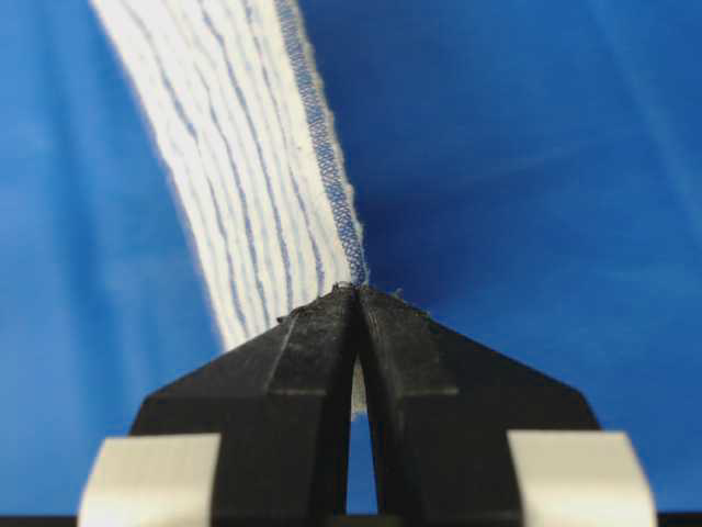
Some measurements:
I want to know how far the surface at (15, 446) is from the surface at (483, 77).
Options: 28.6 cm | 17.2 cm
28.6 cm

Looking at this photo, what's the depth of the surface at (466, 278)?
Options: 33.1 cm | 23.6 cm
33.1 cm

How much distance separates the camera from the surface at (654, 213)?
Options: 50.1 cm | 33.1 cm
33.1 cm

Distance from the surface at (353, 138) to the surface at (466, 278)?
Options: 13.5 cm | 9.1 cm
9.1 cm

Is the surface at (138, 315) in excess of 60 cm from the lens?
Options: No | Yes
No

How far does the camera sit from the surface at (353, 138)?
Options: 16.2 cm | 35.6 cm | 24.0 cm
35.6 cm

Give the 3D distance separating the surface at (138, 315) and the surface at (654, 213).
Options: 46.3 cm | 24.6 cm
24.6 cm

